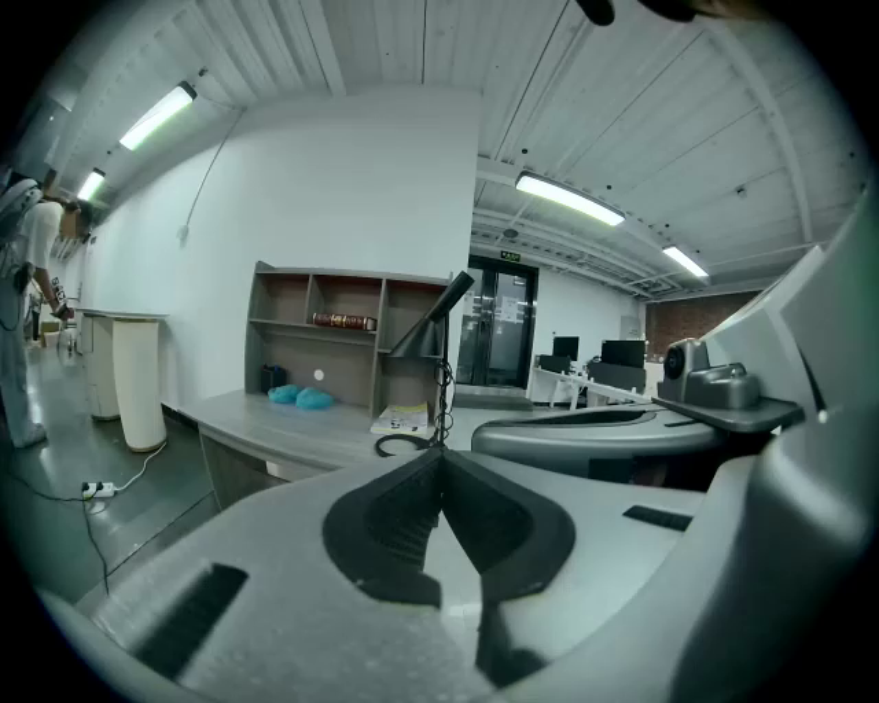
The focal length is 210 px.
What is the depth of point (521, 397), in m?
3.545
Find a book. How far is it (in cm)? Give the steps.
Location: (398, 418)
Edges: (375, 420), (427, 420)
Size in pixels = 427 - 375 = 52 px
True size ≈ 19.8 cm
Depth = focal length * true size / size in pixels = 210 * 19.8 / 52 = 80.0 cm
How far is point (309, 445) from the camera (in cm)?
51.1
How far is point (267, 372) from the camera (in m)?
0.769
